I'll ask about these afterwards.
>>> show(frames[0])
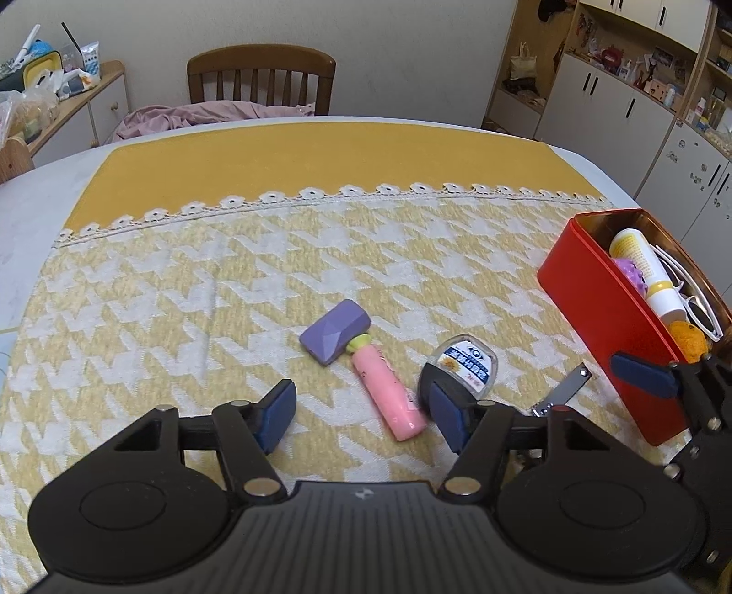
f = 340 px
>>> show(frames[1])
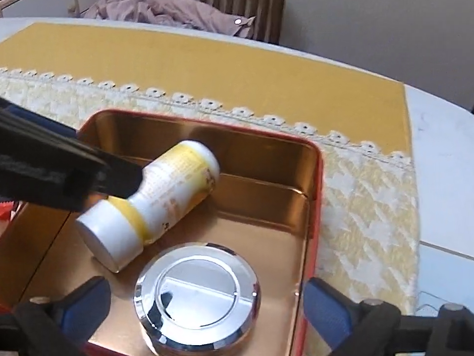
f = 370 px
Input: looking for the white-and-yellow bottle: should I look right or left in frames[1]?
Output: Left
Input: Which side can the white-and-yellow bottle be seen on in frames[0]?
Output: Right
